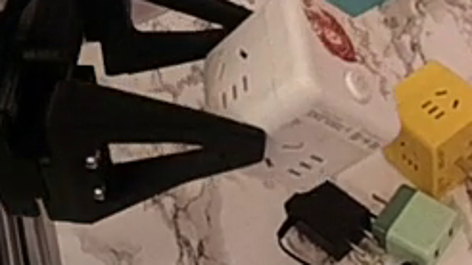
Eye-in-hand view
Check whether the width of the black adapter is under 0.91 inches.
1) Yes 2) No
2)
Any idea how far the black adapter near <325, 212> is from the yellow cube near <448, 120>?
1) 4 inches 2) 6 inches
1)
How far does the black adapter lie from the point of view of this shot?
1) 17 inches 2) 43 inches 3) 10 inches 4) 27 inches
1)
